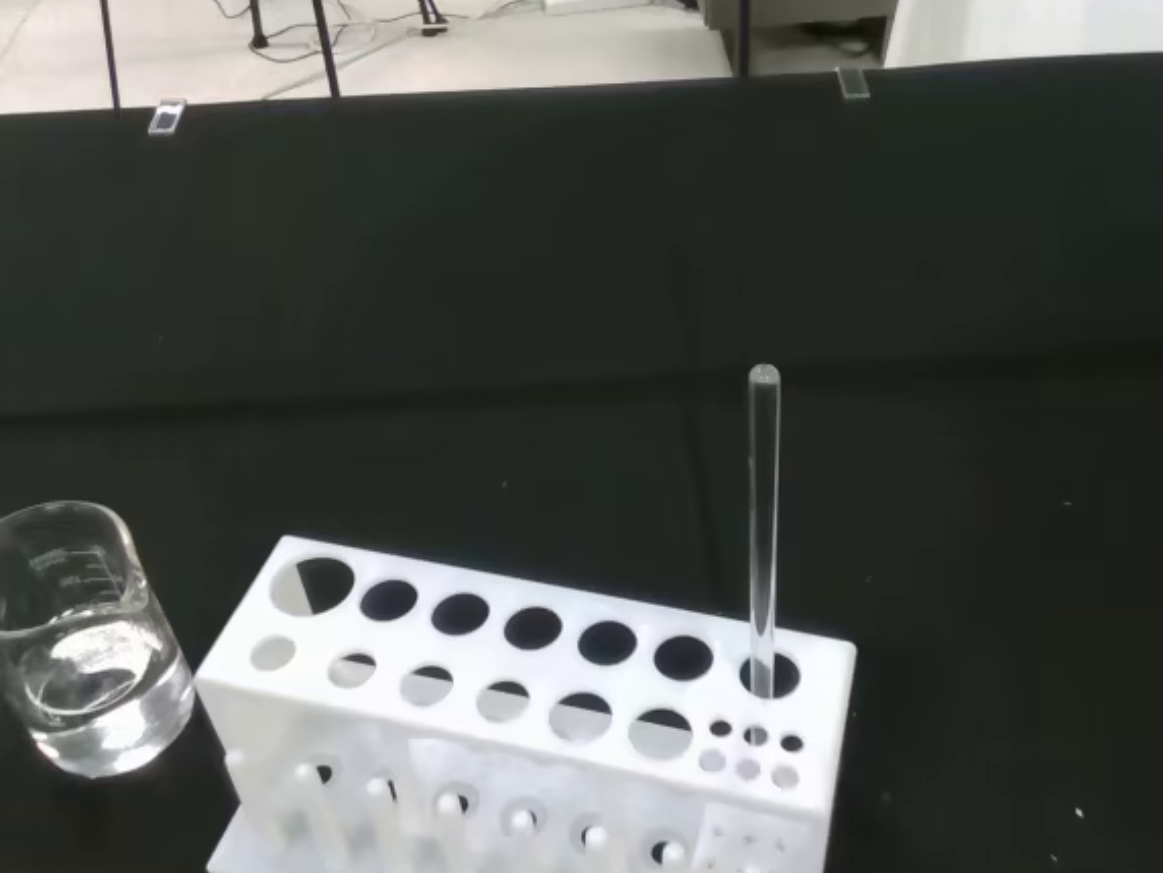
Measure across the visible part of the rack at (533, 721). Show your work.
Real size ≈ 22.9 cm
Opposite edges: (201, 703), (830, 822)
Size in pixels = √((830 - 201)² + (822 - 703)²) = 640 px
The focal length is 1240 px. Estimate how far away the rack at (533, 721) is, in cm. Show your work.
Depth = focal length · real size / size in pixels = 1240 · 22.9 / 640 = 44.4 cm
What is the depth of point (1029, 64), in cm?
94.6
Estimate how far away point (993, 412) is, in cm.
66.7
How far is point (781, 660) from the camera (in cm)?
44.8
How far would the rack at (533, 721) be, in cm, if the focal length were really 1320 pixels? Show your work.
Depth = focal length · real size / size in pixels = 1320 · 22.9 / 640 = 47.2 cm
